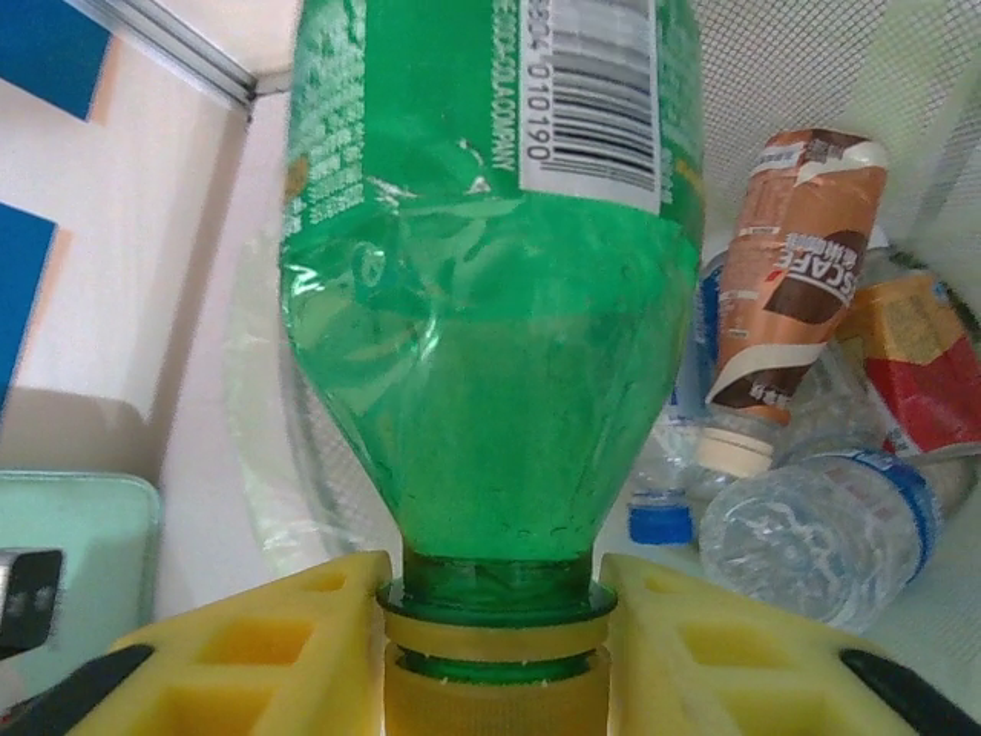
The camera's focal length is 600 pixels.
If you pull the red packet near (912, 353) toward the centre of the photo, on which side of it are you, right or left? Return JSON.

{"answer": "left"}

A hand sweeping in sideways from the right side of the frame would come level with which one first, the green bottle near (491, 308) or the brown-labelled bottle near (797, 261)? Return JSON.

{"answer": "the brown-labelled bottle"}

Suppose the robot picks up the red packet near (912, 353), then the green bottle near (491, 308). Which way does its hand move between the picks, left or right? Return JSON.

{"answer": "left"}

After a pan to centre the brown-labelled bottle near (797, 261) that goes twice as far as needed, on which side of centre does the brown-labelled bottle near (797, 261) end up, left or right? Return JSON.

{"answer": "left"}

